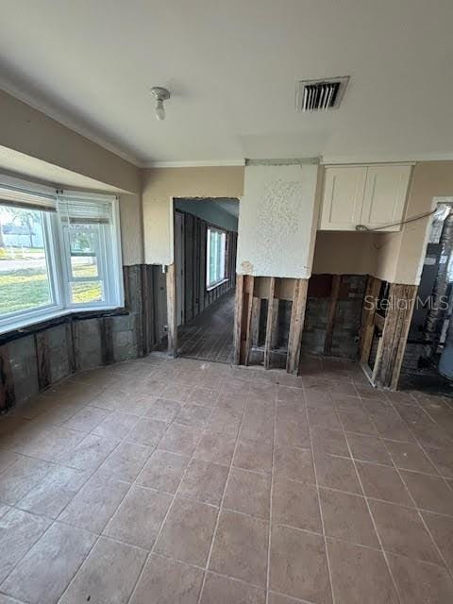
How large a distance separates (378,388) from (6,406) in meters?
3.80

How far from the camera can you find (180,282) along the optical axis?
183 inches

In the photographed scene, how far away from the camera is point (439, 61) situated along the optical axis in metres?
1.30

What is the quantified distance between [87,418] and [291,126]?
303cm

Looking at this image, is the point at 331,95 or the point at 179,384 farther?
the point at 179,384

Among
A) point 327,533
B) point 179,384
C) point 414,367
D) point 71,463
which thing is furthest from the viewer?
point 414,367

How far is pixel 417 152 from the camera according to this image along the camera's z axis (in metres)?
2.41

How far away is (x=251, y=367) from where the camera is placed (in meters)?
3.29

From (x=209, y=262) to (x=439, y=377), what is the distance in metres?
5.06

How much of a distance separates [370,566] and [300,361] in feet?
7.77

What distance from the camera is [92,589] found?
3.76 feet

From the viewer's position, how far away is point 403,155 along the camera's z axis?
245cm

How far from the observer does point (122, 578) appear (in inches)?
46.8

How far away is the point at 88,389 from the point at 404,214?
375 cm

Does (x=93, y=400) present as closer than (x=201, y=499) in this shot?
No

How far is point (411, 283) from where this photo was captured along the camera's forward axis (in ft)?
8.82

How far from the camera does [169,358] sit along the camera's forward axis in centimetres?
347

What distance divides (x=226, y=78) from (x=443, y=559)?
2913 millimetres

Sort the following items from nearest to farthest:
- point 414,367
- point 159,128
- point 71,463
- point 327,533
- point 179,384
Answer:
1. point 327,533
2. point 71,463
3. point 159,128
4. point 179,384
5. point 414,367

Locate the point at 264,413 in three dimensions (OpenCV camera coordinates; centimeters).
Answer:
(37, 107, 241)

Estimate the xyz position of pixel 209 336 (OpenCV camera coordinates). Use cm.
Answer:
(-30, 60, 436)

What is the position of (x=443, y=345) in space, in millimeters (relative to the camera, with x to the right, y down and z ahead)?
(2883, 584, 3361)

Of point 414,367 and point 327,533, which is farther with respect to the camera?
point 414,367
